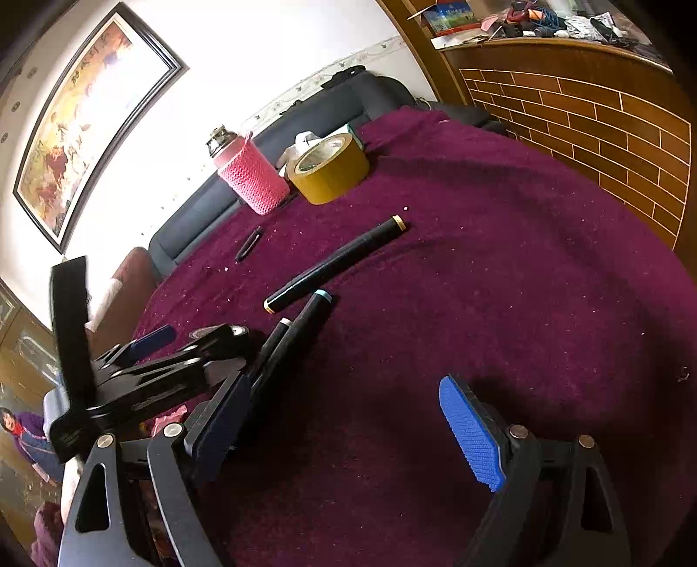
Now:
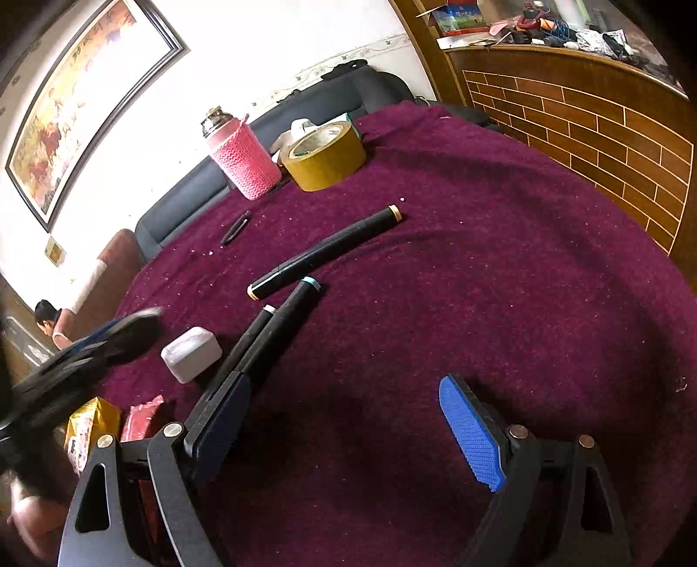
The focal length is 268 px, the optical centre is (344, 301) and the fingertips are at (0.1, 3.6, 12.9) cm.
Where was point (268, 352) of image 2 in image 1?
[284, 363]
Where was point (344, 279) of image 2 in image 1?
[353, 290]
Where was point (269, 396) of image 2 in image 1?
[287, 403]
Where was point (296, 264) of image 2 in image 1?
[309, 277]
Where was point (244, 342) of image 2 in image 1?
[263, 354]
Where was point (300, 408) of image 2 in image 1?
[315, 413]
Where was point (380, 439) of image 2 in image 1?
[387, 439]
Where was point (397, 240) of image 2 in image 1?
[402, 249]
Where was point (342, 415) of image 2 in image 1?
[352, 418]
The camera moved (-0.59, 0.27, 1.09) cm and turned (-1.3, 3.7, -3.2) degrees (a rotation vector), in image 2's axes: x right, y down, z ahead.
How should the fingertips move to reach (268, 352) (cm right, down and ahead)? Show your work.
In image 1: (284, 363)
Lens distortion: small
Corrected for the turn = (284, 363) rotated by (1.3, -3.7, 3.2) degrees = (263, 354)
Parallax in x = 263 - 268 = -5 px, too small to triangulate
Depth ~ 17.8 cm
Right of the camera ~ -5.3 cm
Down from the camera ~ 3.6 cm
Offset = (right, down, depth) - fingertips = (-5.3, 3.6, 17.8) - (0.1, 3.6, 12.9) = (-5.4, 0.0, 4.9) cm
Would the fingertips close on that exact spot? no
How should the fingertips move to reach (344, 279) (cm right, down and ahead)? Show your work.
In image 1: (353, 290)
Lens distortion: small
Corrected for the turn = (353, 290) rotated by (1.3, -3.7, 3.2) degrees = (336, 284)
Parallax in x = 336 - 344 = -8 px, too small to triangulate
Depth ~ 19.8 cm
Right of the camera = (x - centre x) * depth / focal length = (344 - 344) * 19.8 / 268 = 0.0 cm
Down from the camera = (y - centre y) * depth / focal length = (279 - 301) * 19.8 / 268 = -1.6 cm
Offset = (right, down, depth) - fingertips = (0.0, -1.6, 19.8) - (0.1, 3.6, 12.9) = (-0.1, -5.2, 6.9) cm
Would the fingertips close on that exact spot? no
